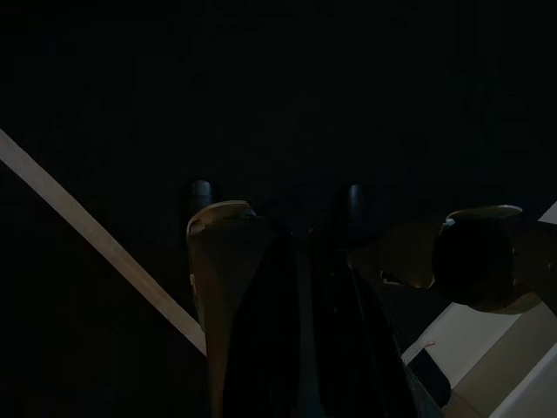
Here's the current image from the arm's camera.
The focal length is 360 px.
If you measured from the camera, how much farther would point column 243, row 117 be than point column 513, row 264? Say it as you would aloud. Thirty centimetres
I'd like the distance from the camera to point column 289, row 123. Say it as you would aloud. Sixty-one centimetres
Give the depth of point column 131, row 127 relative to the camera. Say it as you would aloud. Fifty-five centimetres
Find the depth of point column 147, row 287. Say it as you would aloud. Fifty-nine centimetres
